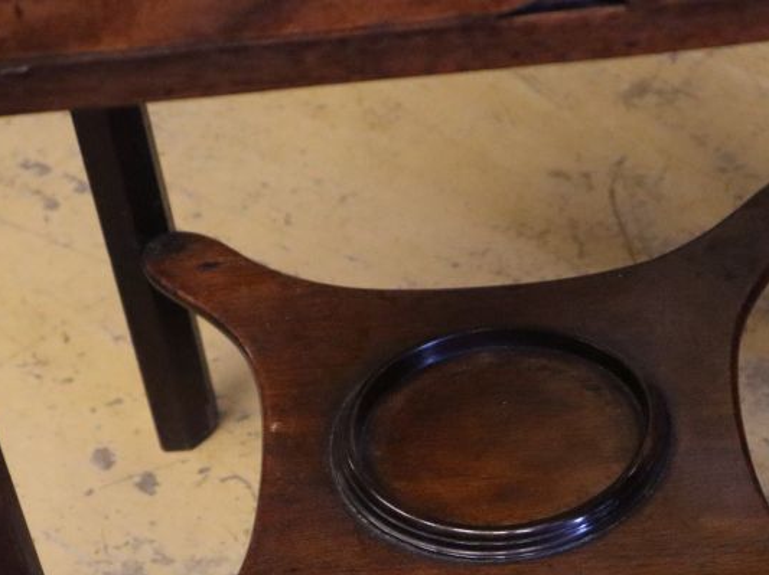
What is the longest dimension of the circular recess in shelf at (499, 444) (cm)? approximately 13.3 centimetres
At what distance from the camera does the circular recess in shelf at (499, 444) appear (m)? approximately 1.115 metres
